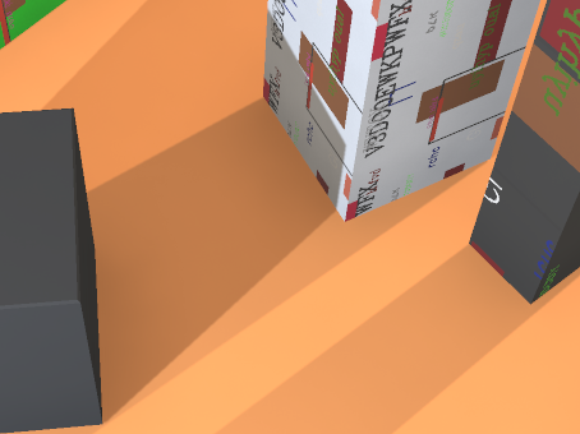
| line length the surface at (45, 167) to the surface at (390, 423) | 16 centimeters |
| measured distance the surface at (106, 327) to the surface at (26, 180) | 9 centimeters |
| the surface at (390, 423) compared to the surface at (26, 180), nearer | The surface at (26, 180) |
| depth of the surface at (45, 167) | 41 centimeters |
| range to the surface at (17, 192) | 40 centimeters |
